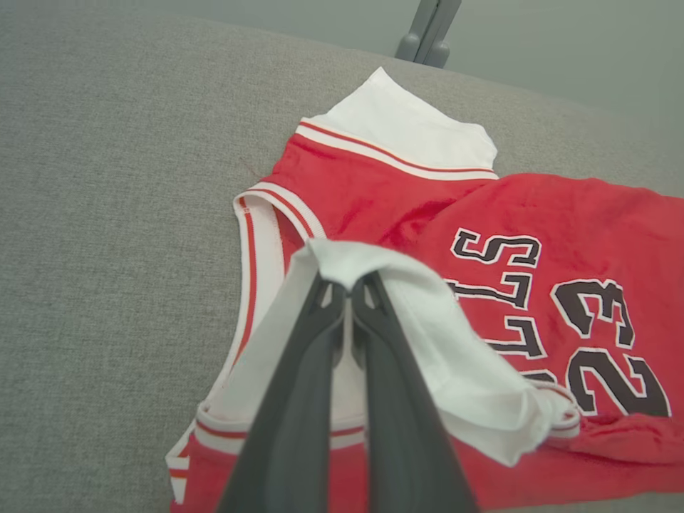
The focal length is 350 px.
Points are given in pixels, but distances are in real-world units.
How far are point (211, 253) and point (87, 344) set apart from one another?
0.244 feet

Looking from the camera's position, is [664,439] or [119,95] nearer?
[664,439]

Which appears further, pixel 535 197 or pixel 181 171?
pixel 535 197

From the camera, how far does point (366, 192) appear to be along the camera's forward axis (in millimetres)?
235

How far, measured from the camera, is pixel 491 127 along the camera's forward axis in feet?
1.088

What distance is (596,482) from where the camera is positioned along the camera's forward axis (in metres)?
0.190

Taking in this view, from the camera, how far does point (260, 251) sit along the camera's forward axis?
20.3 centimetres

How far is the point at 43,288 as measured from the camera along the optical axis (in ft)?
0.554

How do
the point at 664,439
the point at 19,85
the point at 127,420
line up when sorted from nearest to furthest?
the point at 127,420
the point at 664,439
the point at 19,85

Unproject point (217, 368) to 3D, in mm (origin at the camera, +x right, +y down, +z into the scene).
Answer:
(-62, 56, 174)

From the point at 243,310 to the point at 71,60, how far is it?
0.243m

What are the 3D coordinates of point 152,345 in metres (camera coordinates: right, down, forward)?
(-0.094, 0.044, 0.171)

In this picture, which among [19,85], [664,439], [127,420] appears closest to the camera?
[127,420]

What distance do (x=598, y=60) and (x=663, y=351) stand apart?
30.36 inches

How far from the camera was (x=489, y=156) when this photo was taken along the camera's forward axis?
28.9 cm

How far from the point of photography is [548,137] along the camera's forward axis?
0.352m

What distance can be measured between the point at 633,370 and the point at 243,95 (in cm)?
33.8

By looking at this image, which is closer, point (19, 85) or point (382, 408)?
point (382, 408)

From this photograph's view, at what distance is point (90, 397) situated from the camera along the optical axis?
0.155m

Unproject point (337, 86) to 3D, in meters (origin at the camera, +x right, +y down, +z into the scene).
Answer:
(-0.004, -0.153, 0.306)

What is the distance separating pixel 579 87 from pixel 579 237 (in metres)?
0.759

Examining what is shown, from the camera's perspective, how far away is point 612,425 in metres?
0.193

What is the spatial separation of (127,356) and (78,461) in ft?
0.153
